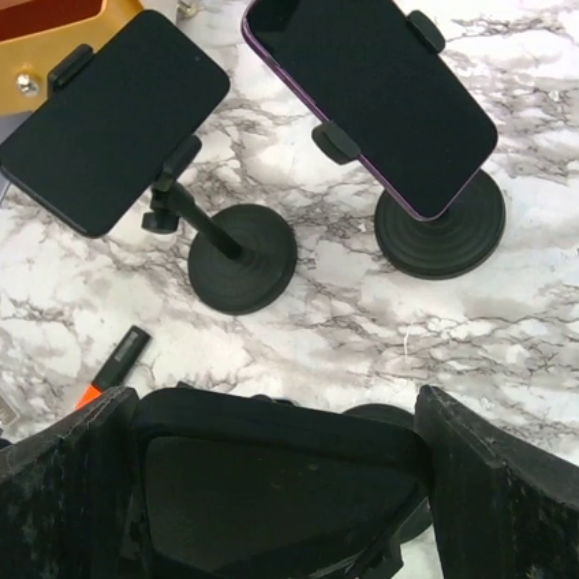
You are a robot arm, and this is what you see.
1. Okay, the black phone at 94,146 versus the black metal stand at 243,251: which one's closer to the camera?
That's the black phone.
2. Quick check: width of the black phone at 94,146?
Just about 0.07 m.
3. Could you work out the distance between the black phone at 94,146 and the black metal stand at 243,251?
Estimated: 0.22 m.
